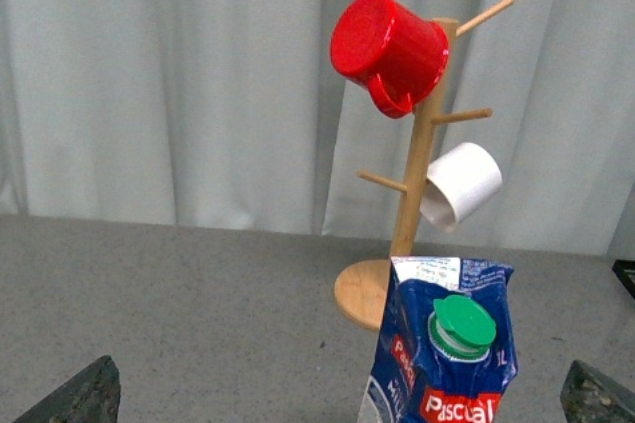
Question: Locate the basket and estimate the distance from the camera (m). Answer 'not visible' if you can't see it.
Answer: not visible

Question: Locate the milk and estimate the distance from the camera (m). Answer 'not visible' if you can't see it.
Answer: (434, 412), 0.253 m

